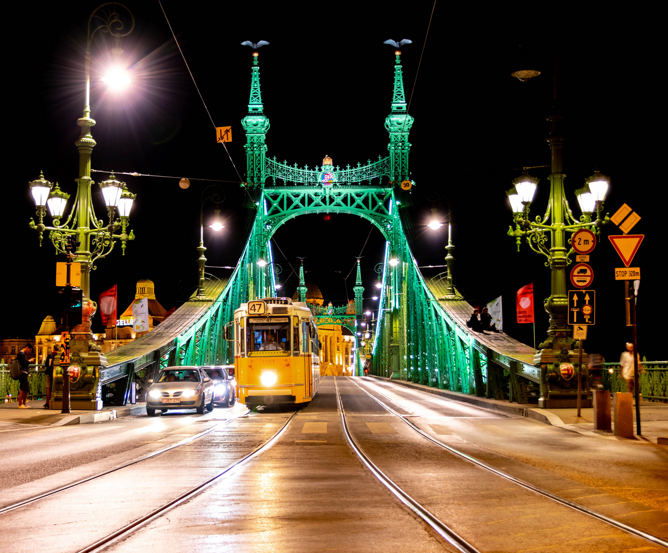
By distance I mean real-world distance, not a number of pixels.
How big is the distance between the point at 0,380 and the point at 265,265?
97.5ft

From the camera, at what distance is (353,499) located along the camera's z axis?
725 centimetres

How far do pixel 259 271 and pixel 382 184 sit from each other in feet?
33.4

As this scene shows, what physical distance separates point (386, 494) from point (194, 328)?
844 inches

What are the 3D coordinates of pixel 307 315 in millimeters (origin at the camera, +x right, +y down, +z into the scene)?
(-807, 1161, 22719)

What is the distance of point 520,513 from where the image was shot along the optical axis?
6.50 metres

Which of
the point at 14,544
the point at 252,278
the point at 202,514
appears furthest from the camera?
the point at 252,278

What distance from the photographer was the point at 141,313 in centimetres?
2669

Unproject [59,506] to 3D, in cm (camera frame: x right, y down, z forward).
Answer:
(-252, 211, 695)

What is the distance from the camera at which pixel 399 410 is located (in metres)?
21.9

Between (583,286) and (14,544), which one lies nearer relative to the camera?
(14,544)

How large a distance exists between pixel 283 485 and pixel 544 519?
116 inches

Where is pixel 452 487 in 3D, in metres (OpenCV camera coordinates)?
(1.24, 2.22, 7.95)

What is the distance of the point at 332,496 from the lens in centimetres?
739

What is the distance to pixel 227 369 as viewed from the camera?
26.1m

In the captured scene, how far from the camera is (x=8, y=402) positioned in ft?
74.4

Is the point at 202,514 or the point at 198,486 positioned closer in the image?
the point at 202,514

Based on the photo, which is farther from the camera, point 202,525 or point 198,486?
point 198,486

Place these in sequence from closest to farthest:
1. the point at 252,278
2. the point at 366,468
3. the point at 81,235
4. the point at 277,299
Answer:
the point at 366,468 < the point at 81,235 < the point at 277,299 < the point at 252,278

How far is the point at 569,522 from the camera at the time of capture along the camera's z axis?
6.17 metres

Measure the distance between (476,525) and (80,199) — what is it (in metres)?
15.7

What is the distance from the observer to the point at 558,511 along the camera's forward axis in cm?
663

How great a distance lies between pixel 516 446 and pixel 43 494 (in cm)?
744
